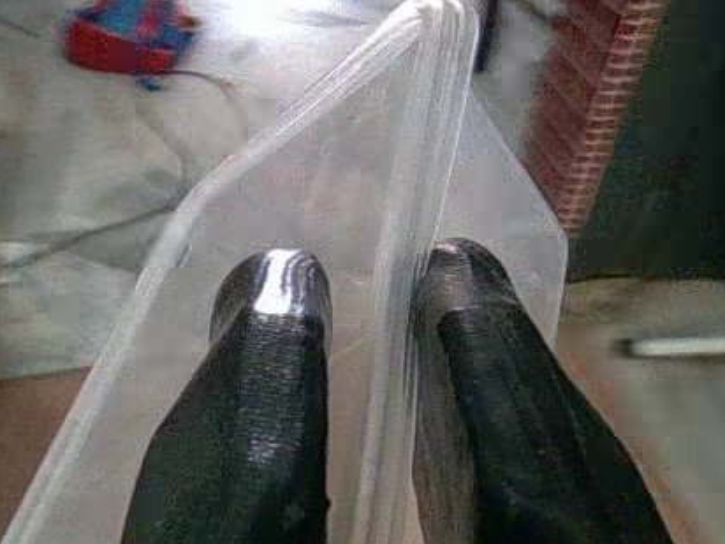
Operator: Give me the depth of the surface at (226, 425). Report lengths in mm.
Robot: 62 millimetres
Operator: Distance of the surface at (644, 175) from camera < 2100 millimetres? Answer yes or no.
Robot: yes
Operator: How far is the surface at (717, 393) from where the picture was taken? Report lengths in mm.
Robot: 986 millimetres
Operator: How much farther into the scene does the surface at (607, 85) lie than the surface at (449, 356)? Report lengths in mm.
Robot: 807 millimetres
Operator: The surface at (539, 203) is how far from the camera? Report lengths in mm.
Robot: 135 millimetres
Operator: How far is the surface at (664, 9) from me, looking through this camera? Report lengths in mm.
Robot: 804 millimetres
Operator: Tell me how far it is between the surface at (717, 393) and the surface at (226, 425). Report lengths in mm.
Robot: 1048 millimetres
